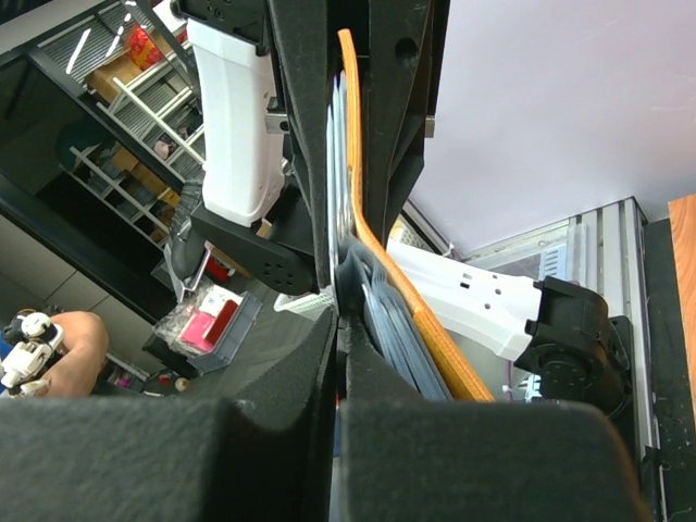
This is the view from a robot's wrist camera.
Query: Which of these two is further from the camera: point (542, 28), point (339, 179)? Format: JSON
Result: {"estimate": "point (542, 28)"}
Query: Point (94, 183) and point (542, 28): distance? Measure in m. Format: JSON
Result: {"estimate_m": 4.429}
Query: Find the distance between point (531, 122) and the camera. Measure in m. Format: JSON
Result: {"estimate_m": 0.612}
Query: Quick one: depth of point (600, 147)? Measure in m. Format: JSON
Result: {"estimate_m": 0.601}
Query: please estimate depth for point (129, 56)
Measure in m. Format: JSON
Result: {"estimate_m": 3.944}
